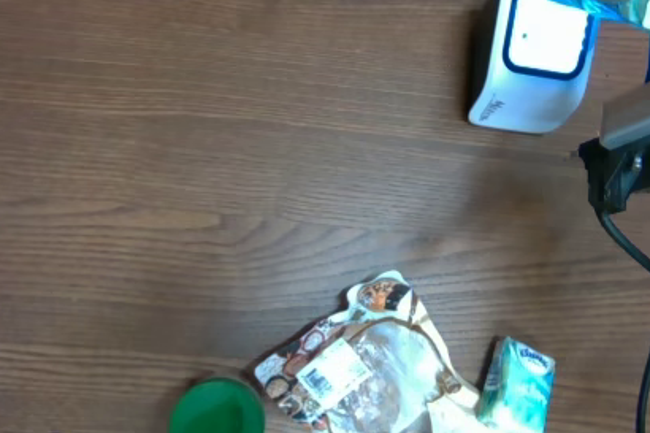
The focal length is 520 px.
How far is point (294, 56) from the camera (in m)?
0.472
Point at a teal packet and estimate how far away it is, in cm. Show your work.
Position in the image: (522, 370)
Endpoints: (508, 431), (530, 348)
Size in the image = √((530 − 508)² + (431 − 348)²) = 86 px
Physical size ≈ 7.3 cm
Depth = focal length × physical size ÷ size in the image = 520 × 7.3 ÷ 86 = 44.1 cm
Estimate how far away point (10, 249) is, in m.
0.426
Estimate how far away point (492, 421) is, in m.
0.428
